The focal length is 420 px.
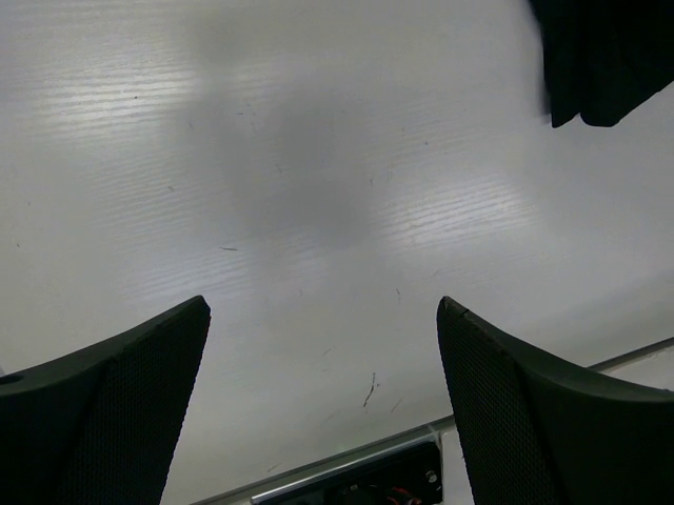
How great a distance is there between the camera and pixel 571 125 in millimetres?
335

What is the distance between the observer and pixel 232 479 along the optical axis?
1.276 feet

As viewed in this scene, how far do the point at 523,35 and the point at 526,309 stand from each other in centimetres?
24.4

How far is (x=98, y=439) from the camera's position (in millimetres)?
81

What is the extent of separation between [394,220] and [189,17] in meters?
0.193

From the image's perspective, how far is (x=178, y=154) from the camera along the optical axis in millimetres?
265

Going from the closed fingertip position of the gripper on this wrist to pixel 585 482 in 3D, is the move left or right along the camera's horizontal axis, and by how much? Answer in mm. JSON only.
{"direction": "right", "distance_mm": 45}

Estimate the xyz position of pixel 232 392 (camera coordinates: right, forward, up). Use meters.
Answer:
(-0.089, 0.350, -0.116)

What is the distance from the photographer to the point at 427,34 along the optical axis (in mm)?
276

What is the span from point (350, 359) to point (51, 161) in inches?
10.50

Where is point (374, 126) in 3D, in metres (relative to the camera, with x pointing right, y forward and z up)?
(0.026, 0.292, 0.092)

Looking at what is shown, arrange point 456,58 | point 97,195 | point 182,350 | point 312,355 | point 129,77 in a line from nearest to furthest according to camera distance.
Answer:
point 182,350 → point 129,77 → point 97,195 → point 456,58 → point 312,355

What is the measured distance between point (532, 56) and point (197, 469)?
44.3 centimetres

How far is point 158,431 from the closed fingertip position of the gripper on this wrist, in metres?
0.065

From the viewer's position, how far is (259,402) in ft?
1.186

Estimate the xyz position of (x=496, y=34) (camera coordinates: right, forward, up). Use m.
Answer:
(0.113, 0.289, 0.157)

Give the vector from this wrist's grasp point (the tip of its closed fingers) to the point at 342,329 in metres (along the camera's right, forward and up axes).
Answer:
(0.011, 0.205, -0.046)

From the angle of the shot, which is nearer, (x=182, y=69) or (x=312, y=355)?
(x=182, y=69)

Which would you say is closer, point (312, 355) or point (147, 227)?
point (147, 227)

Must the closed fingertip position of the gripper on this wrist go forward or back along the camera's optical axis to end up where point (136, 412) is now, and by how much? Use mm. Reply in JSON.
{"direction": "back", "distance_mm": 53}

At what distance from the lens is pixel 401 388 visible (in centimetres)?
40.2

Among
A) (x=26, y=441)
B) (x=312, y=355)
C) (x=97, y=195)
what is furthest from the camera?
(x=312, y=355)

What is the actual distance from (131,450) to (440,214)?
0.938 ft

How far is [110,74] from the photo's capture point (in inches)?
9.38

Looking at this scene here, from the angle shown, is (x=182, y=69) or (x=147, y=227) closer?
(x=182, y=69)

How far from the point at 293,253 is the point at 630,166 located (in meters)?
0.312

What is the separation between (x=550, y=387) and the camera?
7.0cm
